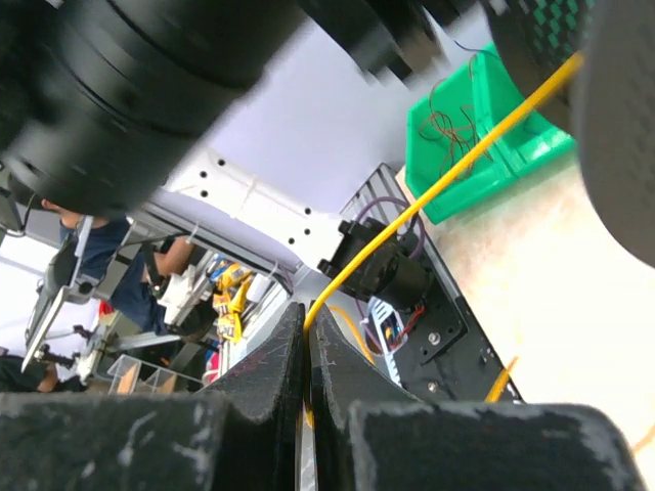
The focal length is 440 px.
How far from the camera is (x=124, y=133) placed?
12.4 cm

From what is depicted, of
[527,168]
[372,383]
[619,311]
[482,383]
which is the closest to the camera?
[372,383]

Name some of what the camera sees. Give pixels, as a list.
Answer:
- yellow cable (439,184)

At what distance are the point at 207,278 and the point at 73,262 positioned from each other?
2.077ft

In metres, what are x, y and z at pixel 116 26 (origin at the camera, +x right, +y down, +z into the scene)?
(-0.051, -0.053, 0.105)

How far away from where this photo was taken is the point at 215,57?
11.0 cm

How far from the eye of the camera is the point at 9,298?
3155 mm

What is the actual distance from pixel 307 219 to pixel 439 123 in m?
0.258

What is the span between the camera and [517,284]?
45.6 cm

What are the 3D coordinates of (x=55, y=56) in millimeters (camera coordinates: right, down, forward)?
(-71, -49, 114)

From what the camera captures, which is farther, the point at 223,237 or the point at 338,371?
the point at 223,237

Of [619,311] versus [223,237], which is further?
[223,237]

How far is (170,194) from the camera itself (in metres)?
0.752

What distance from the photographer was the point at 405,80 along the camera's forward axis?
99 millimetres

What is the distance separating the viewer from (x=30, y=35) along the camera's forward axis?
0.387ft

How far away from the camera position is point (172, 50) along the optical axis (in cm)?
10.7

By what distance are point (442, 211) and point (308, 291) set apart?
1.152 feet

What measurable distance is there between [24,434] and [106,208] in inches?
5.21
